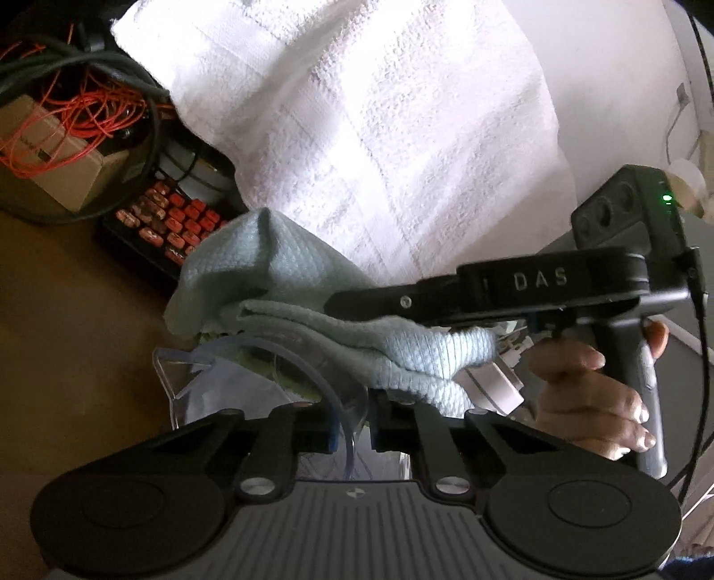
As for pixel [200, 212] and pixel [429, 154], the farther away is pixel [429, 154].
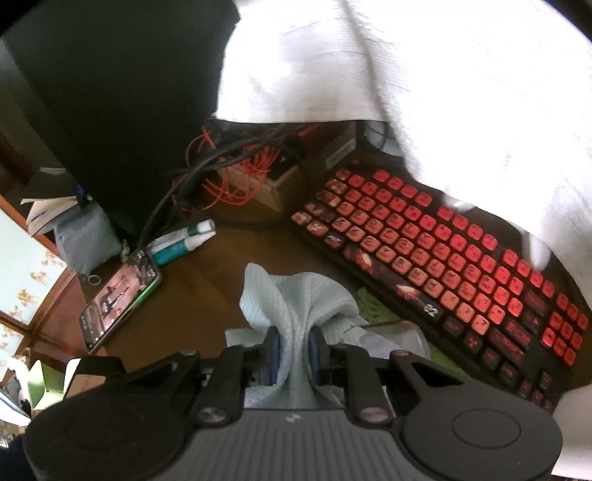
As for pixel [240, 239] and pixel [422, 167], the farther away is pixel [240, 239].
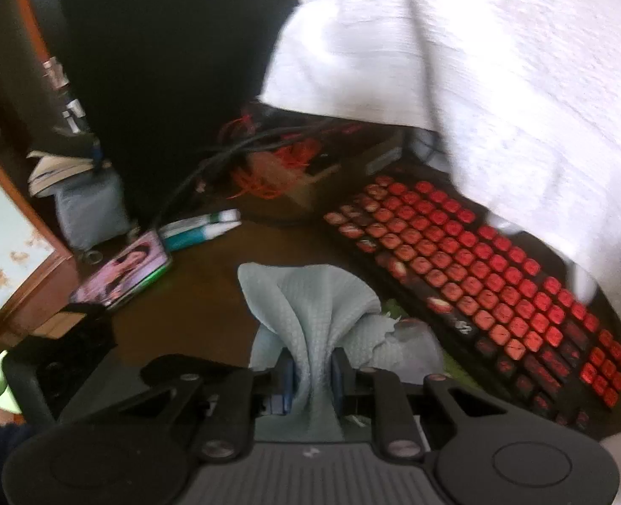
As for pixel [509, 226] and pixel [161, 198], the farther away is pixel [161, 198].
